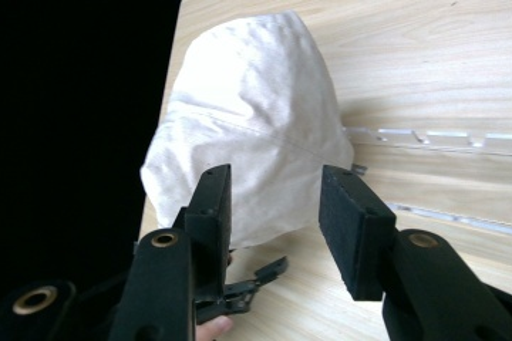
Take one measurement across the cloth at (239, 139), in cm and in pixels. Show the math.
Actual span ~ 19.7 cm
Endpoints: (204, 33), (273, 239)
Span in the image = sqrt((273 - 204)**2 + (239 - 33)**2) = 217 px
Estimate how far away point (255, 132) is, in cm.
23.9
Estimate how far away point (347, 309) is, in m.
0.340
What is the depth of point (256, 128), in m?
0.239
